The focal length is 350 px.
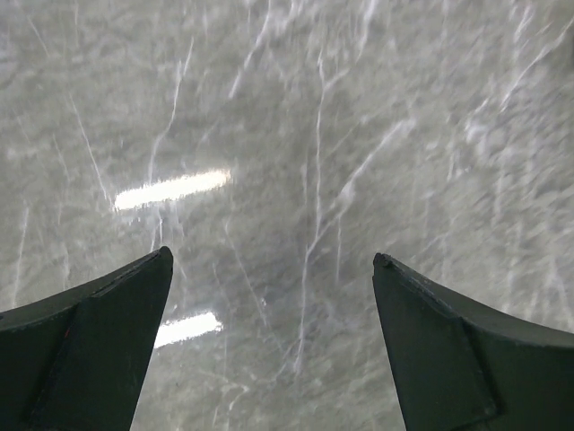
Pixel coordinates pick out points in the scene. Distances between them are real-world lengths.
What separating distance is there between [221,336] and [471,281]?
0.238 m

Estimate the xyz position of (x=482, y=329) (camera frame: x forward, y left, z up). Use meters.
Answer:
(0.073, -0.041, -0.023)

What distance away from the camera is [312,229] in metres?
0.311

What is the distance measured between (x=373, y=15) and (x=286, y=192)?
7.09 inches

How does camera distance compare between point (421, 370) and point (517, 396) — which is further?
point (421, 370)

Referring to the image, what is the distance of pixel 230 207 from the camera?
0.301 metres

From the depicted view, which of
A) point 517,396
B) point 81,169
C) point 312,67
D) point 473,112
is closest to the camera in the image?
point 517,396

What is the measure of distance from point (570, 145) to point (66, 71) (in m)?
0.469

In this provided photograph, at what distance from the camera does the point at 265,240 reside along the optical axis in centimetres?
30.5

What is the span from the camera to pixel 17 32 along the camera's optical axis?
0.901 feet

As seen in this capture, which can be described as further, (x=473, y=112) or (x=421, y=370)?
(x=473, y=112)

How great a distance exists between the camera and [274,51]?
11.96 inches

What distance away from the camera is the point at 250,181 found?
30.3cm

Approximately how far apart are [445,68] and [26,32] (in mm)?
359

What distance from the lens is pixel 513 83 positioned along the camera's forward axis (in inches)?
13.29

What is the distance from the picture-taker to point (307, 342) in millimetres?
312

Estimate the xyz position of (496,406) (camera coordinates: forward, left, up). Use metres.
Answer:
(0.065, -0.040, -0.035)

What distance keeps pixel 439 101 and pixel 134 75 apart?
27.3cm

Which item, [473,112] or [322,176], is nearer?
[322,176]

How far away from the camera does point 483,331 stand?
0.230 feet

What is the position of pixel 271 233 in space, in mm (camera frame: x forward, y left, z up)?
(306, 13, -14)

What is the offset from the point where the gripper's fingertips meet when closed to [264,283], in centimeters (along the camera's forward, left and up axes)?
(15.6, 1.3, -3.9)

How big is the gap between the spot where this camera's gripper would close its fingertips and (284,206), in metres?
0.160

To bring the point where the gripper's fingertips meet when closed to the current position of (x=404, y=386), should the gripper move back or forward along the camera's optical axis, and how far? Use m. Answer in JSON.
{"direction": "back", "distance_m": 0.038}

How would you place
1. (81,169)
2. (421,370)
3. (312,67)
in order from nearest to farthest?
1. (421,370)
2. (81,169)
3. (312,67)

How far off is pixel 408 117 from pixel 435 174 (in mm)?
59

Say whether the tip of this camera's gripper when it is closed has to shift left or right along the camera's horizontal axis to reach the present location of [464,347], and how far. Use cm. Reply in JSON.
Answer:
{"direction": "right", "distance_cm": 4.4}
